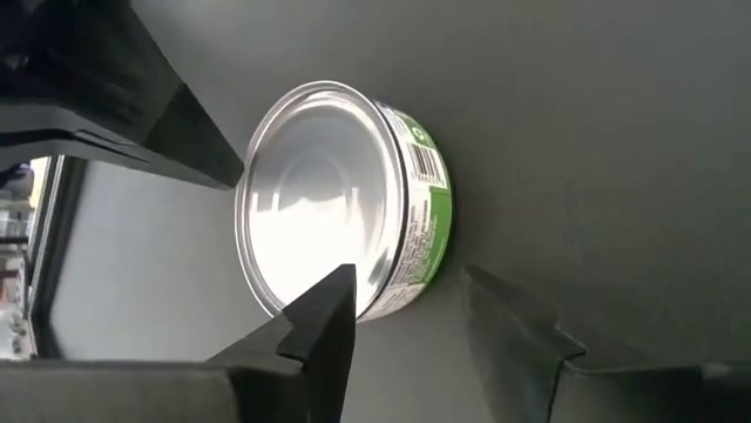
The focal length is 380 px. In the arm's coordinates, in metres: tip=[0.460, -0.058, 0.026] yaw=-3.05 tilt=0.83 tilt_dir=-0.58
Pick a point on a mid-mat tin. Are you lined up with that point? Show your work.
Mid-mat tin: pixel (343, 199)
Spot straight below the gripper: (460, 278)
Error right in the picture ≈ -0.023 m
Error up in the picture ≈ 0.025 m
Picture right, in the arm's axes = (cos(yaw), sin(yaw)) = (cos(-3.05), sin(-3.05)) = (-0.996, -0.091)
Picture up, in the arm's axes = (-sin(yaw), cos(yaw)) = (0.091, -0.996)
Move = error right × picture right + error up × picture up = -0.023 × (-0.996, -0.091) + 0.025 × (0.091, -0.996) = (0.025, -0.023) m
New position = tip + move = (0.460, -0.058) + (0.025, -0.023) = (0.485, -0.081) m
Distance to move = √(0.025² + (-0.023)²) = 0.034 m
Lined up (within 0.02 m)? 0.034 ≥ 0.02, so no
